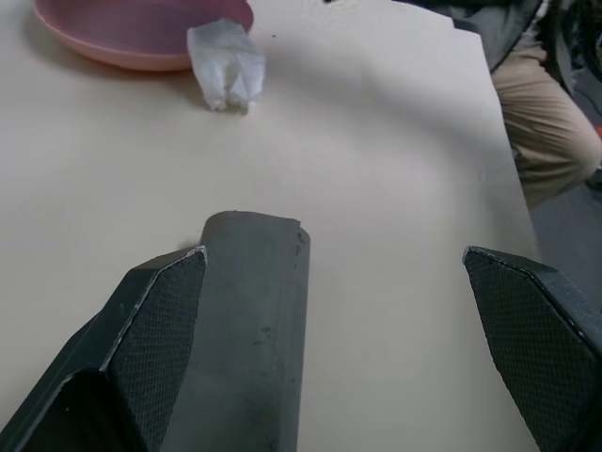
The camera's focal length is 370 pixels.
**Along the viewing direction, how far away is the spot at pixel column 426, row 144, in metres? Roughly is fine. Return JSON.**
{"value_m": 0.32}

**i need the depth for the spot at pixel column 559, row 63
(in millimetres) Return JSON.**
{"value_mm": 955}

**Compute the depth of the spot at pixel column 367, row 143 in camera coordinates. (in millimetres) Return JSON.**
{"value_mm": 308}

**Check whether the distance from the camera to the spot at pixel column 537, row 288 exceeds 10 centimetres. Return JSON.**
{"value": false}

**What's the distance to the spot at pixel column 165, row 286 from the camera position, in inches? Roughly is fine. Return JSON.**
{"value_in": 3}

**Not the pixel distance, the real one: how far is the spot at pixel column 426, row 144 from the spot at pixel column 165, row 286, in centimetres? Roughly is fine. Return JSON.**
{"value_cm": 29}

